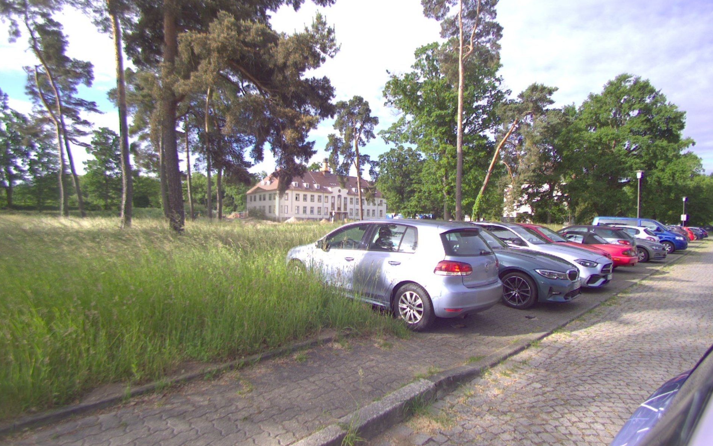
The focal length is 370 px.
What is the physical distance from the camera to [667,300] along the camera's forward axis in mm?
7468

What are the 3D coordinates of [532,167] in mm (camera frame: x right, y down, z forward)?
(24187, -7304, 51578)

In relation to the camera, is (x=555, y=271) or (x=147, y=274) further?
(x=555, y=271)

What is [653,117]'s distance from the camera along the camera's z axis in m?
66.2

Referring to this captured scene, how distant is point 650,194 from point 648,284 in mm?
74296

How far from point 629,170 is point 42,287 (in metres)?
73.4

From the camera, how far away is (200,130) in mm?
12338

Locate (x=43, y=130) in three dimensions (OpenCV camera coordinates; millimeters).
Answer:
(-36247, -10247, 42737)

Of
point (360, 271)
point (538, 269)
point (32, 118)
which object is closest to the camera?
point (360, 271)

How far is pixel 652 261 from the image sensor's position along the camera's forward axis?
15407mm

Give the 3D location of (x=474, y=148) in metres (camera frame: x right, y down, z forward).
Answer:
(17.21, -10.37, 54.54)

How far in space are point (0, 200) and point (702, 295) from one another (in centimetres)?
10401

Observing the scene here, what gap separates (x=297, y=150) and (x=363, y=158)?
179 feet

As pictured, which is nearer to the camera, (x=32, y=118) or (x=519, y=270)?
(x=519, y=270)

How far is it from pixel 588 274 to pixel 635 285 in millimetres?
2301

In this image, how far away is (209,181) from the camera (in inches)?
1438

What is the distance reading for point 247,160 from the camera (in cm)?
5045

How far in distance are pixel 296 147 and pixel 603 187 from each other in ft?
200

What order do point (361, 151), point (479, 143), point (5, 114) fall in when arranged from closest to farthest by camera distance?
point (479, 143)
point (361, 151)
point (5, 114)

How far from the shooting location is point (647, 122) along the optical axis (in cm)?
6008

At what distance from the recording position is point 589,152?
57051 mm

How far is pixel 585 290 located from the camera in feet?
27.7

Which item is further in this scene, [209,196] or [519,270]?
[209,196]
